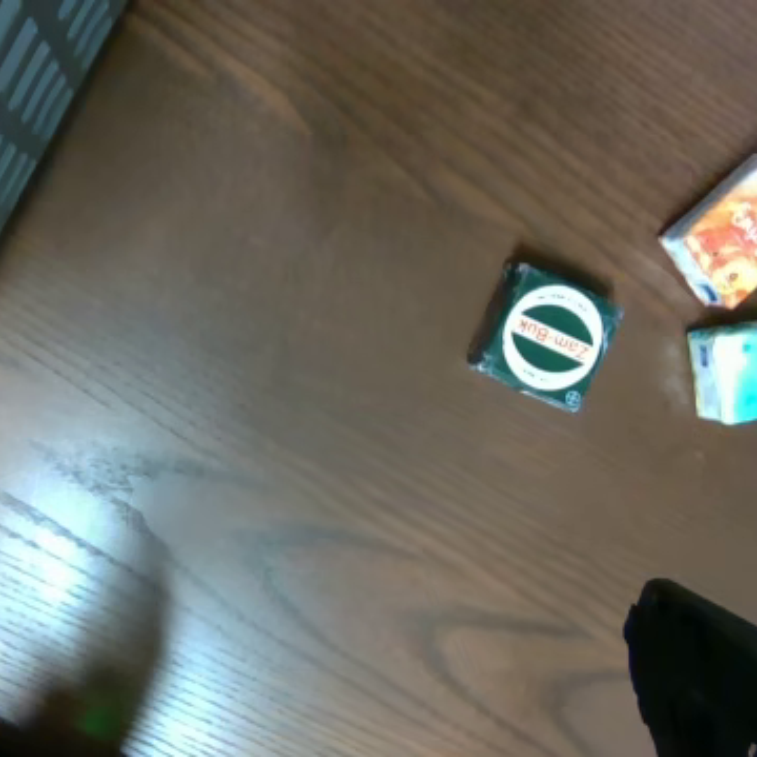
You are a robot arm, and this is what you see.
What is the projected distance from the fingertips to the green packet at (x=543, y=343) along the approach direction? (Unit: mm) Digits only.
264
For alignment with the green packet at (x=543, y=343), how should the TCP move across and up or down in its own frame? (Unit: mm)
right by 133, down by 70
